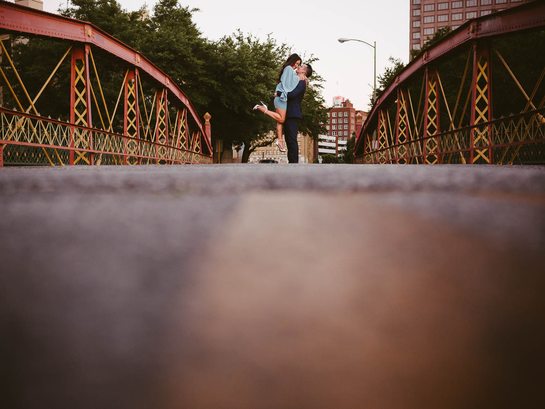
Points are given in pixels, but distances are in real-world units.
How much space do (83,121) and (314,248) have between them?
943 cm

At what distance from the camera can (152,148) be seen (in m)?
13.7

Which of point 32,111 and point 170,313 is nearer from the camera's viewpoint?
point 170,313

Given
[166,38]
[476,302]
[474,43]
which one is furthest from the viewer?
[166,38]

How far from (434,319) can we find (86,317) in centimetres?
75

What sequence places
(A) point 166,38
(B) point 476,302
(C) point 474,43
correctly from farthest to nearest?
(A) point 166,38, (C) point 474,43, (B) point 476,302

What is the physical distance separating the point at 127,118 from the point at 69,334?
11.2m

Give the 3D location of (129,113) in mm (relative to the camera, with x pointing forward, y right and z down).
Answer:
(26046, -8207, -5223)

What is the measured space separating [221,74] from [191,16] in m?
7.53

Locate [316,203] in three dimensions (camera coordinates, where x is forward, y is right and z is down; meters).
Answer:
(0.98, 0.09, 0.00)

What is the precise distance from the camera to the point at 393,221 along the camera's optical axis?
3.19 feet

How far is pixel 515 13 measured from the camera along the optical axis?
296 inches

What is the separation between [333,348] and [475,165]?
73cm

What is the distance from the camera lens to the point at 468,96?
8599 millimetres

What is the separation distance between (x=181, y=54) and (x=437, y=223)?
84.9 feet

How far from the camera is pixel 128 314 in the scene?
38.9 inches

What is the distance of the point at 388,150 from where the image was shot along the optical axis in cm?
1386

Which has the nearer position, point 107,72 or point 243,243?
point 243,243

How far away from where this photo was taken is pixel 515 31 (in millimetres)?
7670

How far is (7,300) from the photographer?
3.28ft

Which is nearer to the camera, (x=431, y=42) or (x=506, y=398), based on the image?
(x=506, y=398)

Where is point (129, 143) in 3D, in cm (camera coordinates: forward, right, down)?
(1147, -361, -154)

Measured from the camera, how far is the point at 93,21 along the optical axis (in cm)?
2543
